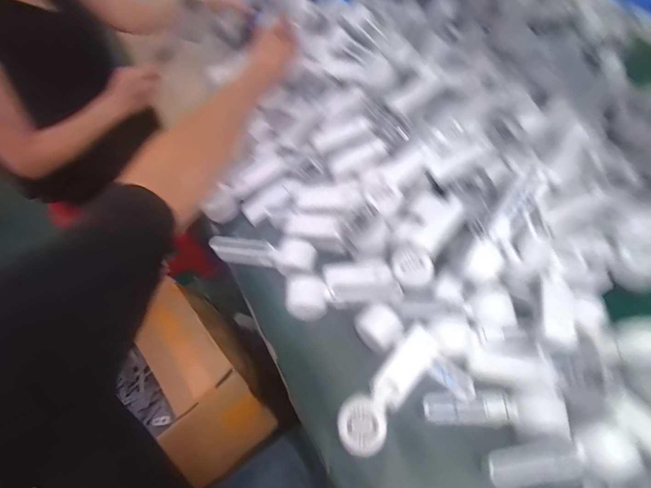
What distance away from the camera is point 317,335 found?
0.601 meters

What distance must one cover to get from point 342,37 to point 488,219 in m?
0.473

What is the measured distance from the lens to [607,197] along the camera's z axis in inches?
20.86

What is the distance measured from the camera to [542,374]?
44.2cm

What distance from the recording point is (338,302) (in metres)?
0.522

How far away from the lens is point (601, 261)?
50.9 centimetres

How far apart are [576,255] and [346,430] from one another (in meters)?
0.403

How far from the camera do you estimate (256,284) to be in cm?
58.2

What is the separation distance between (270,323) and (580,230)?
0.489 m

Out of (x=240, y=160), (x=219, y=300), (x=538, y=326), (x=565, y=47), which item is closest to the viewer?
(x=538, y=326)

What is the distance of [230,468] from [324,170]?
1.910 feet

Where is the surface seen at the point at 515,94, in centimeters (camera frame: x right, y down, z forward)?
(32.9, -25.8, 61.7)

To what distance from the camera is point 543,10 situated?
858 mm

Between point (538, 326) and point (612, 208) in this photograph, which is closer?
point (538, 326)

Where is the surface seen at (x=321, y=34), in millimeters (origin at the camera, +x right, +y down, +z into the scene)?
(-7, -408, 694)

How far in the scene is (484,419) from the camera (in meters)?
0.424

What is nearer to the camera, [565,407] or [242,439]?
[565,407]

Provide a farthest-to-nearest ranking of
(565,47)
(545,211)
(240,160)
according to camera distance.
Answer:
(565,47)
(240,160)
(545,211)

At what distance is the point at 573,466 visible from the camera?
1.300 feet

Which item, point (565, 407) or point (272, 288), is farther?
point (272, 288)

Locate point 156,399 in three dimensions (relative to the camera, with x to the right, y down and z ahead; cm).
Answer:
(-38.0, 35.0, 80.3)

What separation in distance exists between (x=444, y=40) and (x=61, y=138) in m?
0.754

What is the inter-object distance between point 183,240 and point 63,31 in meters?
0.546
